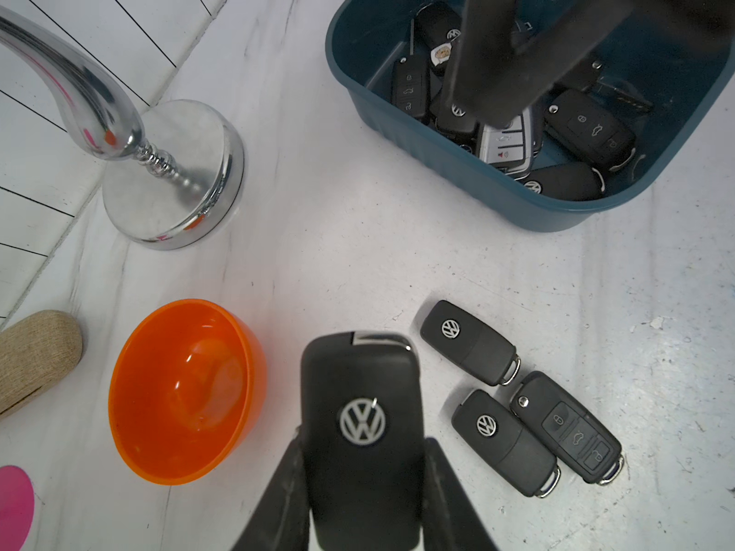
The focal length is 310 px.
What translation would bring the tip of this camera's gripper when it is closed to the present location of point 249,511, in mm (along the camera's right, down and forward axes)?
(-86, 114, 132)

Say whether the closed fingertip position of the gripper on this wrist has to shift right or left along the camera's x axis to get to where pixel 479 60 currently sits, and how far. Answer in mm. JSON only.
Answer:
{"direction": "right", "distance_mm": 29}

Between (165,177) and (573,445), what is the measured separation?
1.230 ft

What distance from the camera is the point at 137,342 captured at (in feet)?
0.734

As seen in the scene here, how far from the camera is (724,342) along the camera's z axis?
201mm

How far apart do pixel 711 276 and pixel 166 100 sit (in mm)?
509

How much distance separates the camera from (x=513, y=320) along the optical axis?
0.225 meters

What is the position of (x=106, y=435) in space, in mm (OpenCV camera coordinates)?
(-227, 130, 263)

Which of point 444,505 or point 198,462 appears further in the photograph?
point 198,462

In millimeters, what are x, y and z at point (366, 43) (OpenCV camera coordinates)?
(-1, -196, 278)

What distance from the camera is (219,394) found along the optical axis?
240 millimetres

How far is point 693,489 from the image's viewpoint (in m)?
0.188

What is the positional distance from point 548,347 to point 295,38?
357 millimetres

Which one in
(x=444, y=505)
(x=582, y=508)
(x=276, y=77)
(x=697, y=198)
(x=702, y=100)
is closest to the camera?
(x=444, y=505)

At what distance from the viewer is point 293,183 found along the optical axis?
0.282m

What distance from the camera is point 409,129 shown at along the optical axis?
8.31 inches

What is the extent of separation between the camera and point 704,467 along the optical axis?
0.190 m

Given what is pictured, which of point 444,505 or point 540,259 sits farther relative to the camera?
point 540,259

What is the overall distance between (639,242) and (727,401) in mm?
103

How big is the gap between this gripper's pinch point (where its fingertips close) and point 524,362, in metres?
0.165

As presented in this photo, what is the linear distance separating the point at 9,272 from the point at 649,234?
0.596 meters

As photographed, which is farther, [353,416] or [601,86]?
[601,86]

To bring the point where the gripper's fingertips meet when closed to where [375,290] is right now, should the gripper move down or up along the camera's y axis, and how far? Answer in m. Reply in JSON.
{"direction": "up", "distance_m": 0.039}

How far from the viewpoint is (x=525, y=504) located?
0.655ft

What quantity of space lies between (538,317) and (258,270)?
0.224 metres

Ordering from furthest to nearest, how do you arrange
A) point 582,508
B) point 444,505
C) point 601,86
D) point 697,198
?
point 601,86 → point 697,198 → point 582,508 → point 444,505

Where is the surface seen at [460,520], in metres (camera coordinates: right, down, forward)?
(0.019, 0.047, 0.064)
